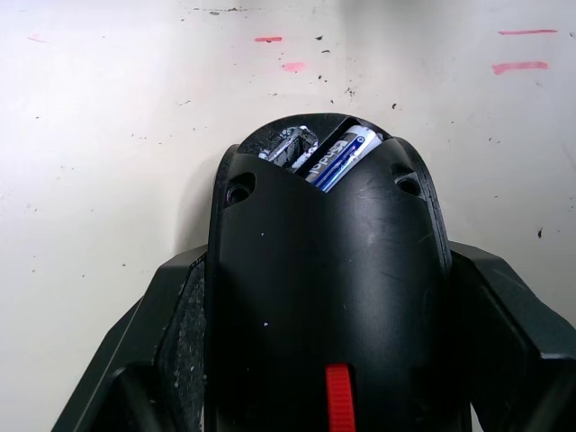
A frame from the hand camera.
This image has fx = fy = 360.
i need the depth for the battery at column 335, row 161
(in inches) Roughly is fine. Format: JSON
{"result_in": 4}
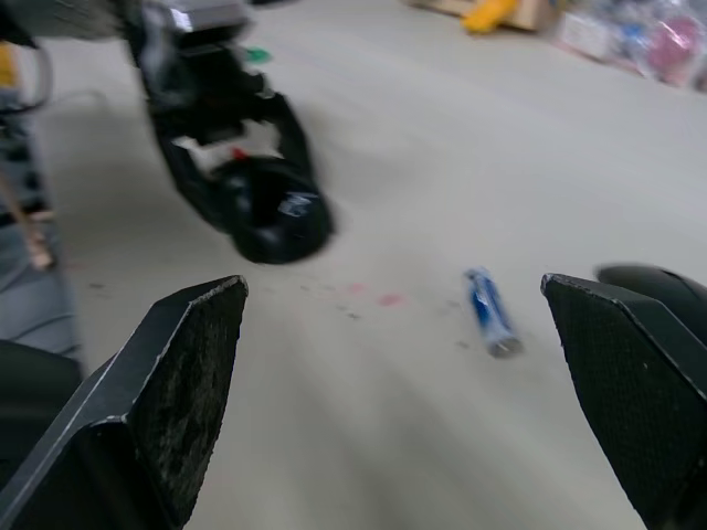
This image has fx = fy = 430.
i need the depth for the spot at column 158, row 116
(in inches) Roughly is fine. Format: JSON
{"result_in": 10}
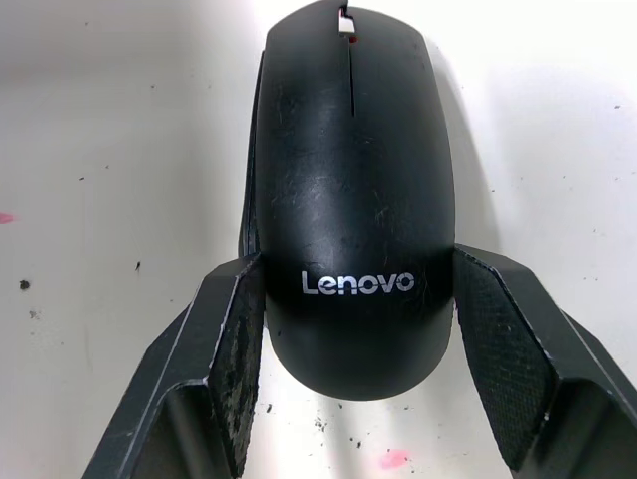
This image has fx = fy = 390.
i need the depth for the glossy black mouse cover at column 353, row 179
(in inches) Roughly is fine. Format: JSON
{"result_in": 4}
